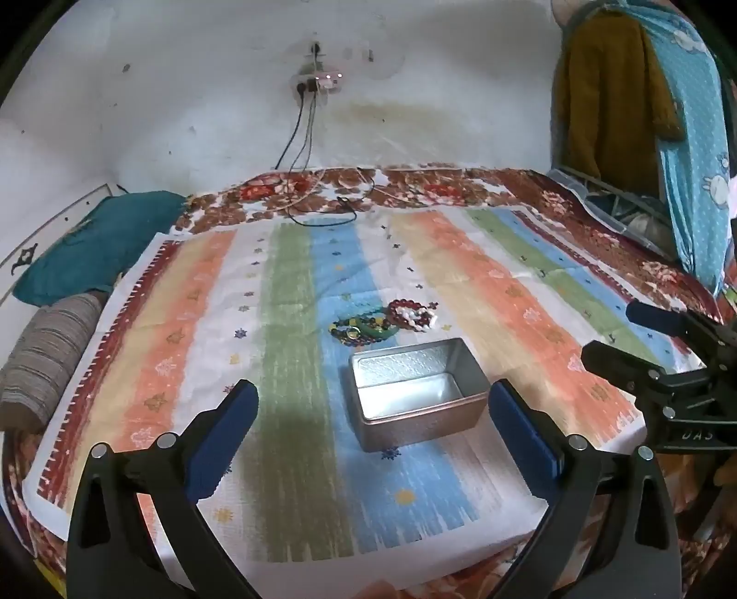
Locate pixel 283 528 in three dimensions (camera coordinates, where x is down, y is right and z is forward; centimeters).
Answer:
(21.3, -8.6, 19.6)

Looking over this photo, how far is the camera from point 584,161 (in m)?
0.905

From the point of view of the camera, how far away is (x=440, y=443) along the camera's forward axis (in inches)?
11.24

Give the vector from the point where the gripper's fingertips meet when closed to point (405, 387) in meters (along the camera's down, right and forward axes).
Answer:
(0.072, 0.041, 0.221)

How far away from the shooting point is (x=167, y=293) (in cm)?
51.0

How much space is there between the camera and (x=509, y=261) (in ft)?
2.063

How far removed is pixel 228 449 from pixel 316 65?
1.110m

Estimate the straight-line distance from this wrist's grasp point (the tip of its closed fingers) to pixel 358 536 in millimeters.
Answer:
190

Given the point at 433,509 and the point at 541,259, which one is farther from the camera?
the point at 541,259

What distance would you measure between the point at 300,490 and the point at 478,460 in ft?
0.627

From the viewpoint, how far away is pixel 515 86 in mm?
882

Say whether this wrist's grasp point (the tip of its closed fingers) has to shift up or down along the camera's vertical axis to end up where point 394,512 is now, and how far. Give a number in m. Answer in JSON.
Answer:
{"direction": "down", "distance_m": 0.164}

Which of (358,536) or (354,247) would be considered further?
(354,247)

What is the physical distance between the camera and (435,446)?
0.924ft

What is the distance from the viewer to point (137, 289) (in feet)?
1.705

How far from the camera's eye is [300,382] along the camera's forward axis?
1.157 feet

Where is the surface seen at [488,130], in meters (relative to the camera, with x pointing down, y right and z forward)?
(-0.771, 0.510, 1.009)

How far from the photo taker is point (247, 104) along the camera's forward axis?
0.780 meters

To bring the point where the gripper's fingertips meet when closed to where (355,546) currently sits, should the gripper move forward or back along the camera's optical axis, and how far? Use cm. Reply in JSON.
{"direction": "forward", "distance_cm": 5.5}

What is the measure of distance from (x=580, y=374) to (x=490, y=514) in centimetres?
27.7

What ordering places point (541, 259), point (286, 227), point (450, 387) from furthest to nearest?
point (286, 227) → point (541, 259) → point (450, 387)

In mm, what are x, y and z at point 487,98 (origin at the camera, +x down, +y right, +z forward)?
(-890, 495, 918)

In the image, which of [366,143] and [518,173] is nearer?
[366,143]

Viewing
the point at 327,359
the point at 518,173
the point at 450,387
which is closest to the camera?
the point at 450,387

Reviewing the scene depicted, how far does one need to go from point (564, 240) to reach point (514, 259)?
0.344 m

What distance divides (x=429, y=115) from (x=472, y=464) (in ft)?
3.823

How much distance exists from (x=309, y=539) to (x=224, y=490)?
0.106 m
